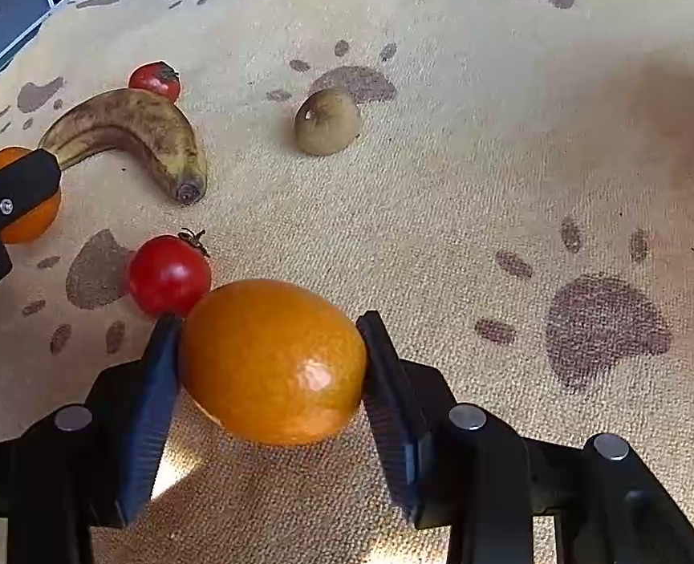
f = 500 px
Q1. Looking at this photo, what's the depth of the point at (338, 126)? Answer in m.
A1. Roughly 0.191 meters.

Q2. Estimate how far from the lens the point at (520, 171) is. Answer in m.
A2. That's 0.184 meters.

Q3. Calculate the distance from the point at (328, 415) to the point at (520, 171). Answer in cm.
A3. Estimated: 12.9 centimeters.

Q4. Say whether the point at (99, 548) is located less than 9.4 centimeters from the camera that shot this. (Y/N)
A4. N

